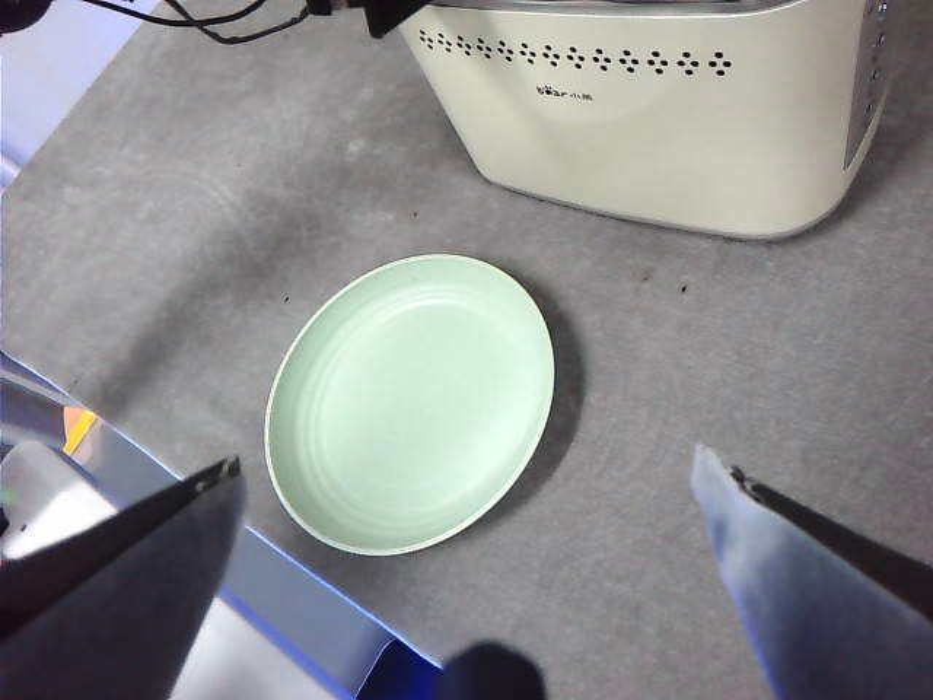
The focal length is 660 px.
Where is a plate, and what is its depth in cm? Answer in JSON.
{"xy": [413, 390], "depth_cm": 43.3}
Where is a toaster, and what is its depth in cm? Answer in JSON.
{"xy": [720, 117], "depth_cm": 30.1}
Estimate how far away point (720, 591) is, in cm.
32.0
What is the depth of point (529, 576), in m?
0.357
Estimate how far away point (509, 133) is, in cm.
39.5
